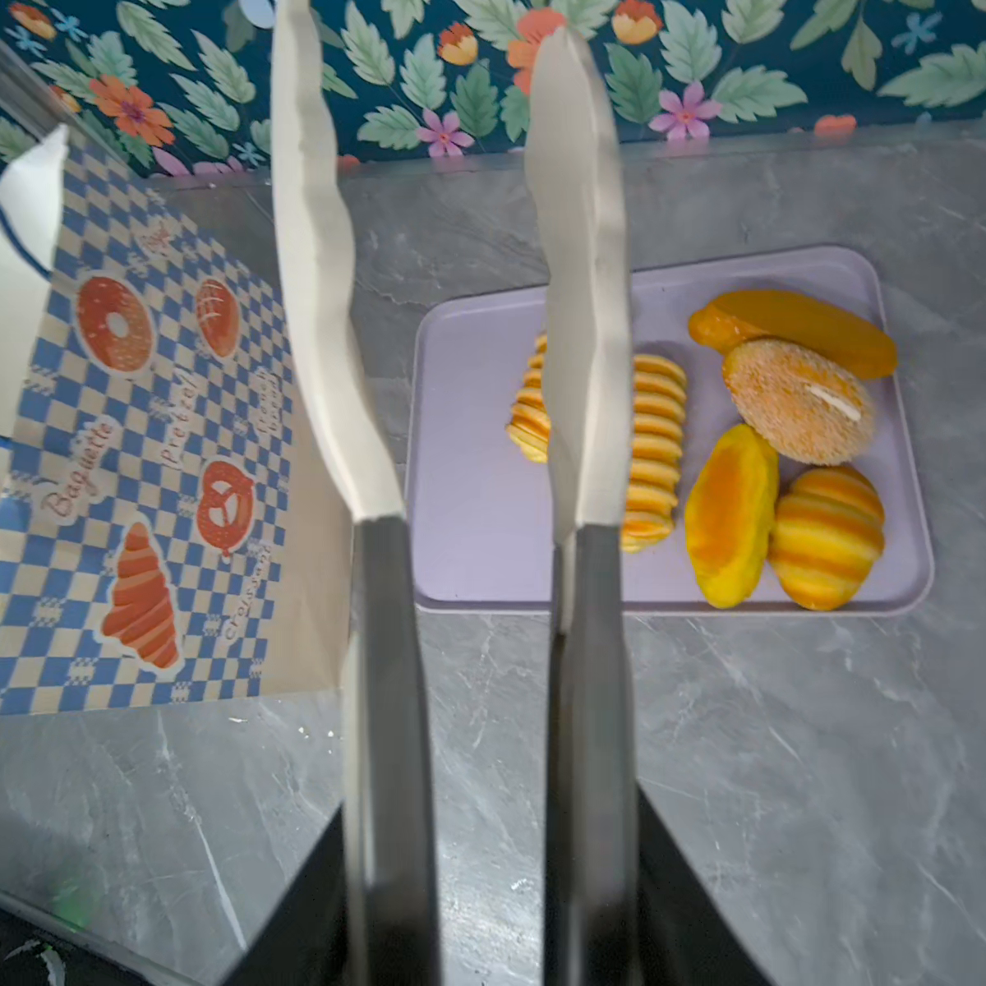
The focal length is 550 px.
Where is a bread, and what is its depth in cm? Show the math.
Position in the image: (729, 524)
Opposite edges: (686, 505), (773, 525)
Size in pixels = √((773 − 686)² + (525 − 505)²) = 89 px
Real size ≈ 5.7 cm
Depth = focal length × real size / size in pixels = 550 × 5.7 / 89 = 35.2 cm
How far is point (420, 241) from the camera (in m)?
0.568
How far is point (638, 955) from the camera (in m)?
0.061
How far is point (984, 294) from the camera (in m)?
0.413
